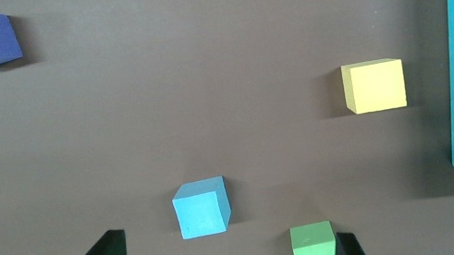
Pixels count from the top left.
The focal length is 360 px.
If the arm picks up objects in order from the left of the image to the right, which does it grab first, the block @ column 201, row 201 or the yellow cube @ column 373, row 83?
the block
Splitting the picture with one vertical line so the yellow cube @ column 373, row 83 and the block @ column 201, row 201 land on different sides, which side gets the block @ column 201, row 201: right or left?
left
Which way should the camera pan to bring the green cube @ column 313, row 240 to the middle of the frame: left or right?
right
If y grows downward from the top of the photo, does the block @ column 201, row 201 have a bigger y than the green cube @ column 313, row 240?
no
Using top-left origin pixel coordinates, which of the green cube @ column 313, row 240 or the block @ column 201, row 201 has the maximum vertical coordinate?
the green cube
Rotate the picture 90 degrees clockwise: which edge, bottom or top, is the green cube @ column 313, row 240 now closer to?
bottom
